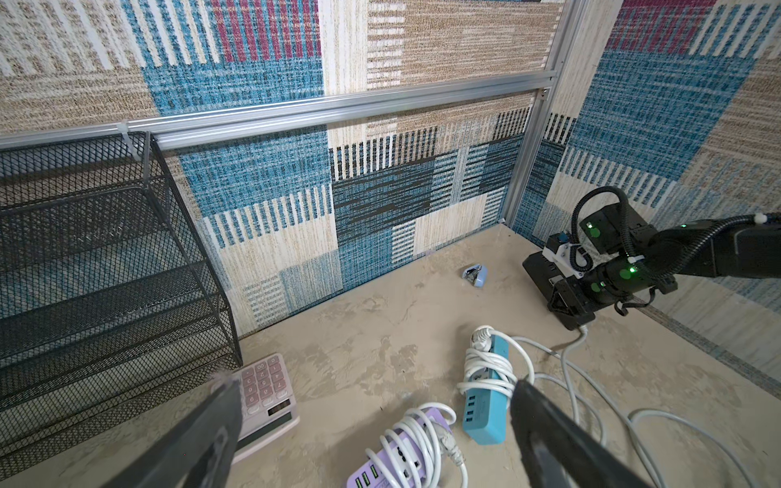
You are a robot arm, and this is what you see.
**Question:** What is the vertical displacement of the purple power strip located at x=367, y=471 from the gripper axis in the gripper's own frame in inches?
**Answer:** down: 11

**Question:** Tell me the along-axis distance from the gripper's tips to the purple power strip located at x=367, y=471. I need it in inches. Leave out the unit.
**Answer:** 4

**Question:** Tell me whether the purple power strip located at x=367, y=471 is left or right of the end effector.
**Answer:** left

